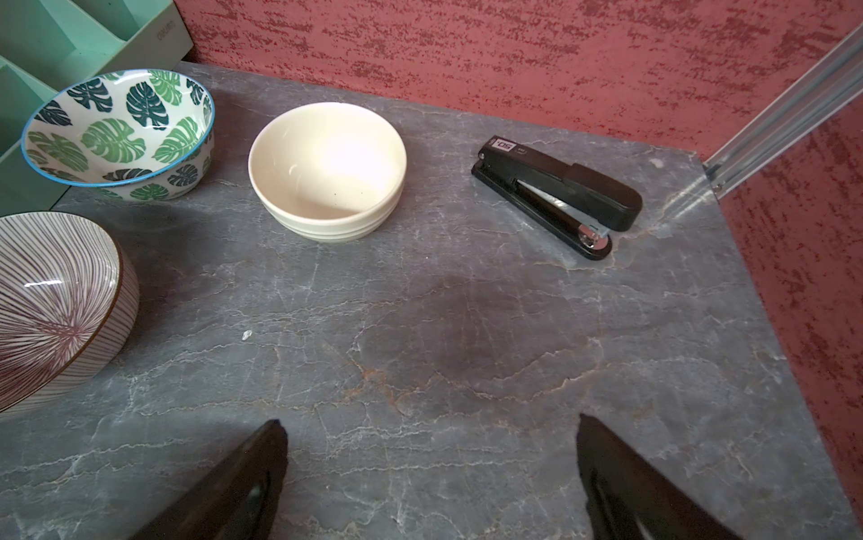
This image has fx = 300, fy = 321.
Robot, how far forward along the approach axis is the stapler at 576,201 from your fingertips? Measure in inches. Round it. 8 in in the pointing direction.
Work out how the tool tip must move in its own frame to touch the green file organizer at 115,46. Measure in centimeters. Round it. Move the gripper 30 cm to the left, 13 cm up and 28 cm forward.
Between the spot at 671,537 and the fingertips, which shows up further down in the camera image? In the camera image, the spot at 671,537 appears further down.
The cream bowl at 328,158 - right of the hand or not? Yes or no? No.
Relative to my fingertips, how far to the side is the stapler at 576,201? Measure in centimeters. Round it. Roughly 13 cm to the right.
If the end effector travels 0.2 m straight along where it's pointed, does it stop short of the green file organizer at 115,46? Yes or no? Yes.
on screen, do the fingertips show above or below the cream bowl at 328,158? The fingertips appear below the cream bowl at 328,158 in the photo.
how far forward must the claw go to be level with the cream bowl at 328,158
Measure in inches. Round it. 9 in in the pointing direction.
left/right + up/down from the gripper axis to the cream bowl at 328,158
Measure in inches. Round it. The in-plane displacement from the gripper axis to the cream bowl at 328,158 amounts to 4 in to the left and 2 in up.
